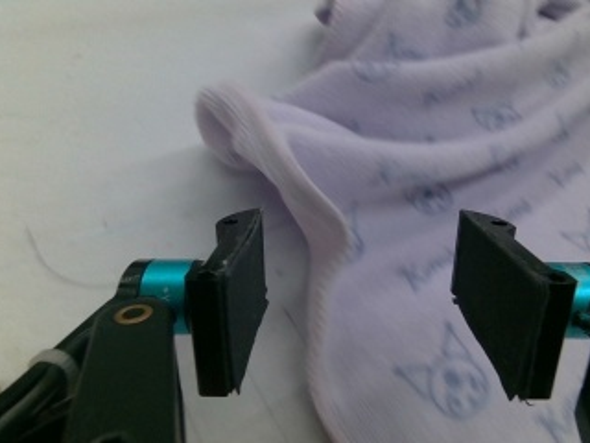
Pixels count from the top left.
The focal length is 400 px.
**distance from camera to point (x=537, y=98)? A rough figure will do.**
It's roughly 21 cm from the lens.

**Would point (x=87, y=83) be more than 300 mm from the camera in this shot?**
No

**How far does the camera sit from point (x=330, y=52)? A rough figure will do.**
Looks like 20 cm.

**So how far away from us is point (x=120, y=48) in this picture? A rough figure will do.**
About 22 cm.

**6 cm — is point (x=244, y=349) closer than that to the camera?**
No

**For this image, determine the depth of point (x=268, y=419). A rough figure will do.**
Point (x=268, y=419) sits about 11 cm away.

